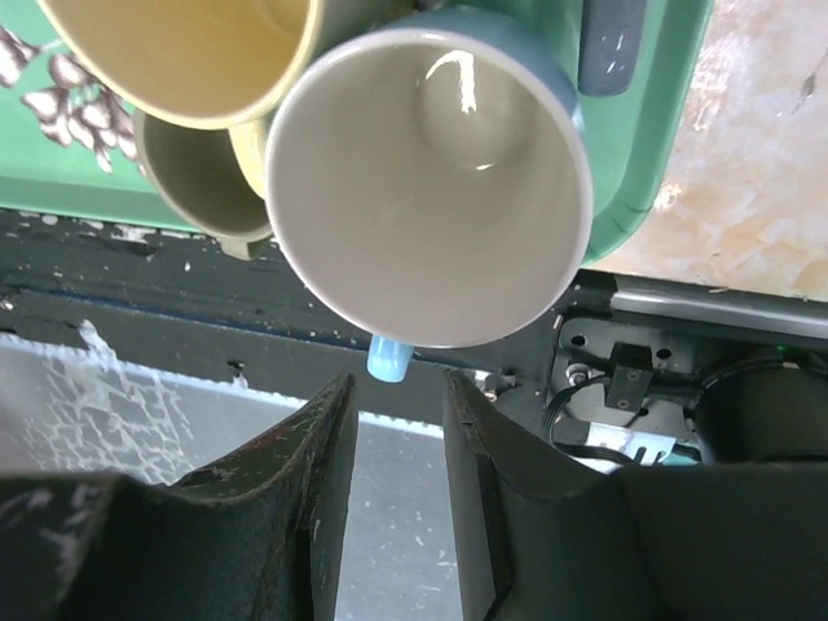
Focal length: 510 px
Give the straight-line distance between the tray at (x=47, y=177) and the tool tip. Measure in cm. Number only.
26.9
